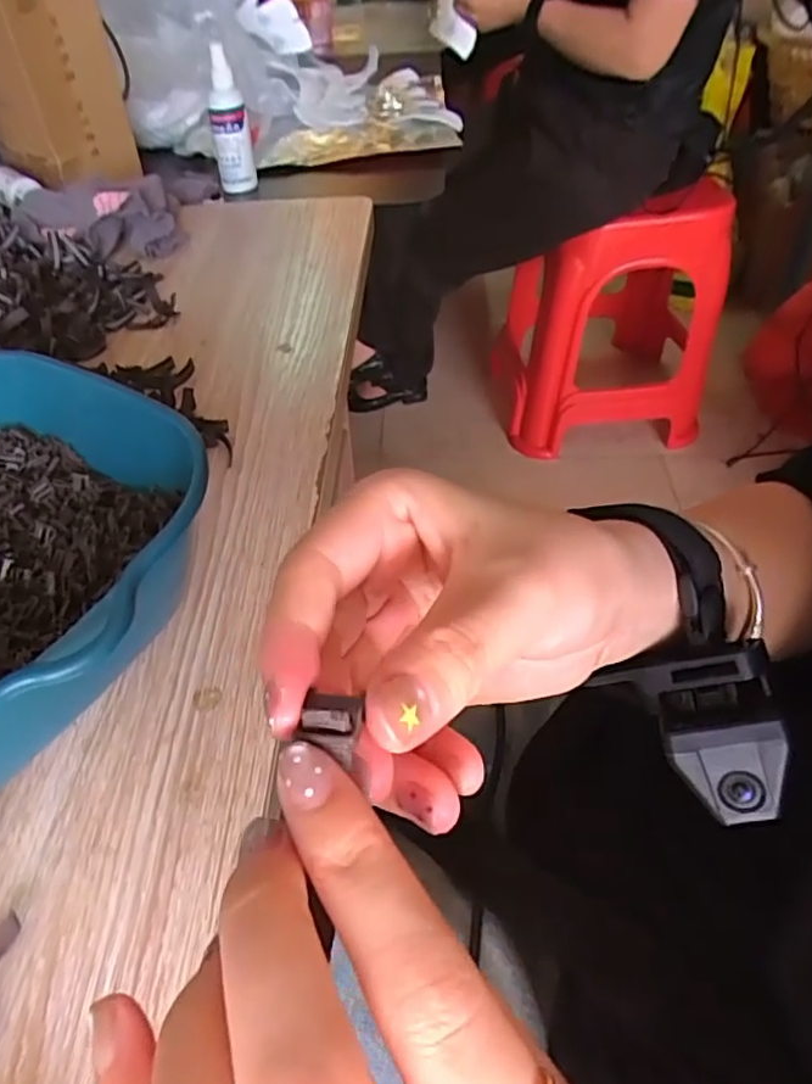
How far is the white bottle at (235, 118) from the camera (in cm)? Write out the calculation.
Endpoints: (215, 41), (241, 194)
Real size ≈ 16.2 cm
Apparent size = √((241 − 215)² + (194 − 41)²) = 155 px
Focal length ≈ 690 px
Distance from the camera = focal length × real size ÷ apparent size = 690 × 16.2 ÷ 155 = 72.1 cm
